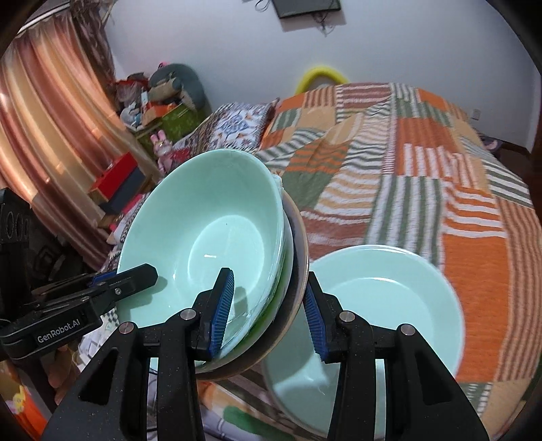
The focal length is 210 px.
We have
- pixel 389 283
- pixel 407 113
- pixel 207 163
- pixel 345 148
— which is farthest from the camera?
pixel 407 113

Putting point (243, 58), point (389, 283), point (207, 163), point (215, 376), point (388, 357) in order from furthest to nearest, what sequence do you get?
point (243, 58) > point (389, 283) > point (207, 163) > point (215, 376) > point (388, 357)

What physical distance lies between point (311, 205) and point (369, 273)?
0.143 metres

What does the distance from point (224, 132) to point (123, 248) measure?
0.645 metres

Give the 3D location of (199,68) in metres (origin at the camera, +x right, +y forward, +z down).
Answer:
(-0.508, 1.224, -1.215)

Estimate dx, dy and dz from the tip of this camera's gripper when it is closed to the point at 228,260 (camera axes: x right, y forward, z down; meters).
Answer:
(-0.028, 0.019, -0.011)

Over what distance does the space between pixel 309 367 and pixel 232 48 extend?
1.668 meters

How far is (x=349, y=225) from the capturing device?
25.7cm

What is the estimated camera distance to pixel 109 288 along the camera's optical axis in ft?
0.356

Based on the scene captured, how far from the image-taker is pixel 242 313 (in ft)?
0.403

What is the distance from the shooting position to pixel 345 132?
1.480 feet

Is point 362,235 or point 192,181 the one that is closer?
point 192,181

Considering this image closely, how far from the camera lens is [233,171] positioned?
0.142m

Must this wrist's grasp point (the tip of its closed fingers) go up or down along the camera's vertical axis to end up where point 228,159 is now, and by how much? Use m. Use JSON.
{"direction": "up", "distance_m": 0.082}

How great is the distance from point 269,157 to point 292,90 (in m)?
1.135

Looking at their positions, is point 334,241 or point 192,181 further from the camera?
point 334,241

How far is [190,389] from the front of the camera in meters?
0.043

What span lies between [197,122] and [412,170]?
159.3cm

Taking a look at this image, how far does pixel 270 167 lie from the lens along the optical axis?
0.428m

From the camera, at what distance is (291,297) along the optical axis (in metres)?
0.096

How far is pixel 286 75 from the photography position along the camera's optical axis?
1.180 m

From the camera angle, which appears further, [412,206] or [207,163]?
[412,206]

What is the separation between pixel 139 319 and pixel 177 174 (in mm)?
119

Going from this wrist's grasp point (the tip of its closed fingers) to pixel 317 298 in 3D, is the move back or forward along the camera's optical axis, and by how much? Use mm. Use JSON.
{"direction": "back", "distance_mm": 41}

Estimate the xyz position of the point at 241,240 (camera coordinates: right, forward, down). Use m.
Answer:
(-0.017, 0.150, 0.011)

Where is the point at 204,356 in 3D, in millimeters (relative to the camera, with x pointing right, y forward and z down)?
(-22, 63, 48)

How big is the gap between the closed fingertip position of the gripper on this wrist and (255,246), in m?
0.027
